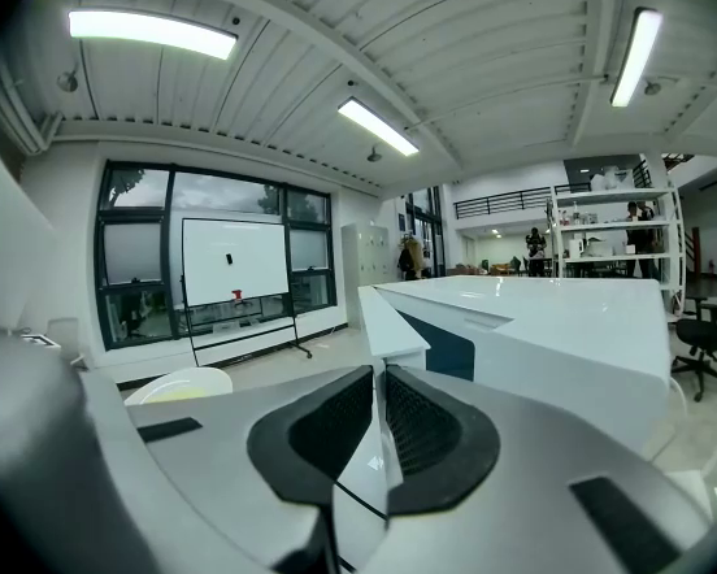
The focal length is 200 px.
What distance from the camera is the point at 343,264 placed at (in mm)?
3458

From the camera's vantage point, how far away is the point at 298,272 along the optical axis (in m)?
3.26

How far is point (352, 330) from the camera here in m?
3.32

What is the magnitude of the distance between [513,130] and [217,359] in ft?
15.95

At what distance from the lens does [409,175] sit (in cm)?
344.0

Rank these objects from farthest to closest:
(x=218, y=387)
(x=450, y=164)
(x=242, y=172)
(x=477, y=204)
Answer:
(x=477, y=204) → (x=450, y=164) → (x=242, y=172) → (x=218, y=387)

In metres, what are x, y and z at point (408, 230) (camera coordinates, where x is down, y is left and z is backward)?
(-1.486, -1.307, -4.887)

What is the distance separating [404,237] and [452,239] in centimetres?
159.9

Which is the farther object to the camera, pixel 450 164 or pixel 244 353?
pixel 450 164

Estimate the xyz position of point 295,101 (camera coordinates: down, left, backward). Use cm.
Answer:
(-192.8, 72.6, -153.3)

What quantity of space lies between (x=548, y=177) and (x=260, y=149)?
21.291ft

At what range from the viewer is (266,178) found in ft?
9.04

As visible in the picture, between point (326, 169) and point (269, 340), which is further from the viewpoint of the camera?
point (326, 169)

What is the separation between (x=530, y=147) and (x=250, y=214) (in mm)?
4504

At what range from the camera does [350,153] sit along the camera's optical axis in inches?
104.86

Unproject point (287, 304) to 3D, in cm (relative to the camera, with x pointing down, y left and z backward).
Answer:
(29.5, 116.0, -316.2)

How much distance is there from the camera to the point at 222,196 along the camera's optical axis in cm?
237.9

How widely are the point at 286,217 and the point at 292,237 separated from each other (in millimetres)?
339

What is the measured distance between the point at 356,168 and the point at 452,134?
1721 millimetres

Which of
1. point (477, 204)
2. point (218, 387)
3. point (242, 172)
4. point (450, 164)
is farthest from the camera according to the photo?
point (477, 204)

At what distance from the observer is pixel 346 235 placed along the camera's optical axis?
334.7 centimetres

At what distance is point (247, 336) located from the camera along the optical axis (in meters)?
2.30

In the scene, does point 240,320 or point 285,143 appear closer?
point 285,143
